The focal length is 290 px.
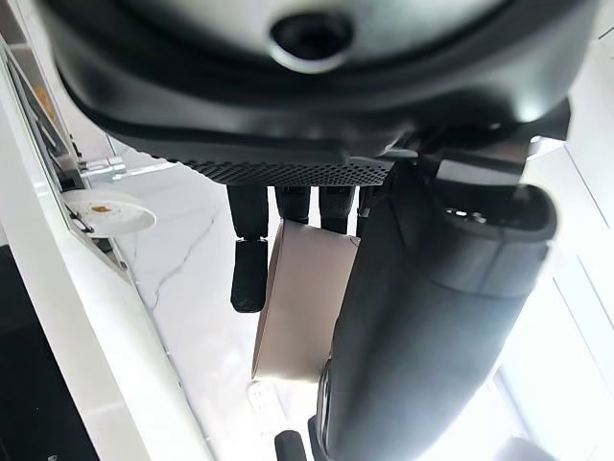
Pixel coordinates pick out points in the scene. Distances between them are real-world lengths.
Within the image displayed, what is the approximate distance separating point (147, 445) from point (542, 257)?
0.384 m

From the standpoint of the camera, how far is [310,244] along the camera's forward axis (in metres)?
0.143

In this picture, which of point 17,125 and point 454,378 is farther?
point 17,125

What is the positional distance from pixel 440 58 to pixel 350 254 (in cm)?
10.6

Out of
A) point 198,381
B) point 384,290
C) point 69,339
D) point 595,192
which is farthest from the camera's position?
point 595,192

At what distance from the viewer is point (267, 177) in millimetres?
99

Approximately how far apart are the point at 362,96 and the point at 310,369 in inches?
4.57

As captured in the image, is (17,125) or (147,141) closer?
(147,141)

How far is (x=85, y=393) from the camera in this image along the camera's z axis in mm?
285

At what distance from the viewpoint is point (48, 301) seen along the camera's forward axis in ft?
0.956

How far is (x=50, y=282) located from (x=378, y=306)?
368 millimetres

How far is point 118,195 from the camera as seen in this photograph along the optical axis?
1.685 ft

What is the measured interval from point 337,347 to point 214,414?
851 mm

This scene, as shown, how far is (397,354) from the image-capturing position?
0.070 metres

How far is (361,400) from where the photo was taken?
7.9 centimetres

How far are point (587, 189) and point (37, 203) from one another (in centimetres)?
163.3

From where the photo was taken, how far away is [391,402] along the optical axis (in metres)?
0.076

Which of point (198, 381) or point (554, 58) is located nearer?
point (554, 58)

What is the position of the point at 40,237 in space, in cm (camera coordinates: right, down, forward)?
(-29.1, -0.5, 30.1)

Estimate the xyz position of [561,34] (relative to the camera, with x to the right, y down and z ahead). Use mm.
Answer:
(35, -30, 41)

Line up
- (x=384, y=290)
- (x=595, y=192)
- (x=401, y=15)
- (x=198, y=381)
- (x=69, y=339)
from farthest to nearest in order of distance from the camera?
(x=595, y=192), (x=198, y=381), (x=69, y=339), (x=384, y=290), (x=401, y=15)

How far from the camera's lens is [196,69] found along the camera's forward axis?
0.047 m

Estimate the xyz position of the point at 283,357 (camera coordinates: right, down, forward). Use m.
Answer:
(-0.016, 0.052, 0.130)
